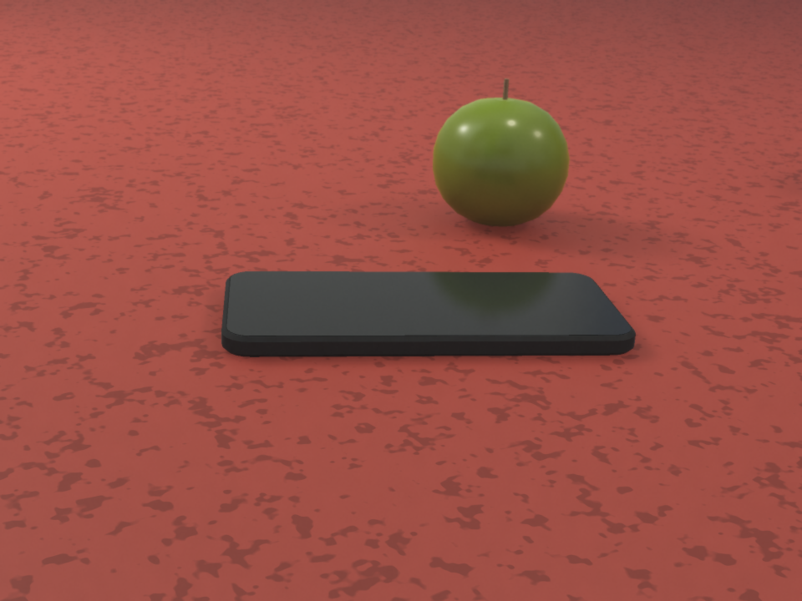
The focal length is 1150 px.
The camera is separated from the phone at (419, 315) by 17.4 in.
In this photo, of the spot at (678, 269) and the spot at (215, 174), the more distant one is the spot at (215, 174).
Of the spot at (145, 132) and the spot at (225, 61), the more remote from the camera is the spot at (225, 61).
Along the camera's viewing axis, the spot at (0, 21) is 49.2 in out.
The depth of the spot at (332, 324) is 16.9 in.
